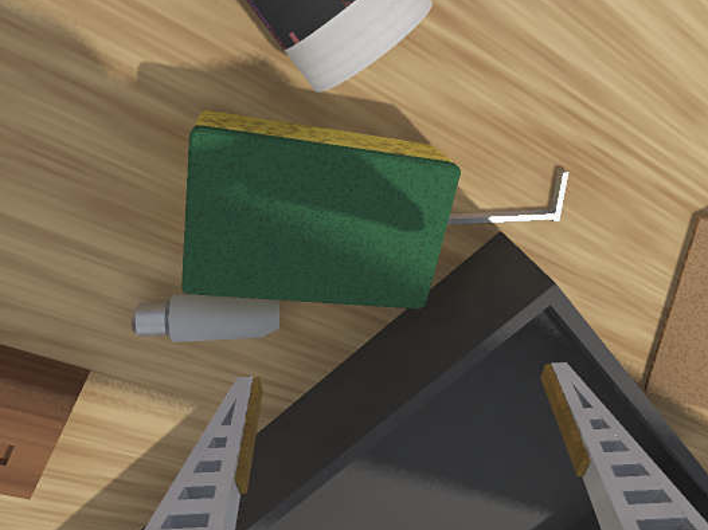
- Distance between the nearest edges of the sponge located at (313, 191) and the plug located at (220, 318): 0.4in
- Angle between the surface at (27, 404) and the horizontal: 0°
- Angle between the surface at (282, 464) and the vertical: 0°
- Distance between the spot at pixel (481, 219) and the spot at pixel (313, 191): 3.1in
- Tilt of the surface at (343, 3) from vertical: 84°
